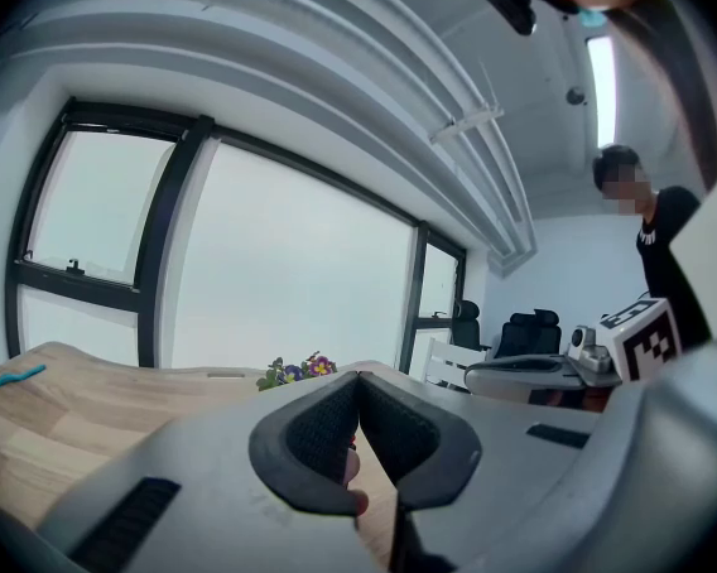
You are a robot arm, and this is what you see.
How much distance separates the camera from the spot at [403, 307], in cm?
156.7cm

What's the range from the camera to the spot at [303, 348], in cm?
105.9cm

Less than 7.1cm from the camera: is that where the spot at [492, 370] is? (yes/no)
no

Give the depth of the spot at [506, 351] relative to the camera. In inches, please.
78.8in

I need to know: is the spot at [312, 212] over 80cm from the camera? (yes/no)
yes

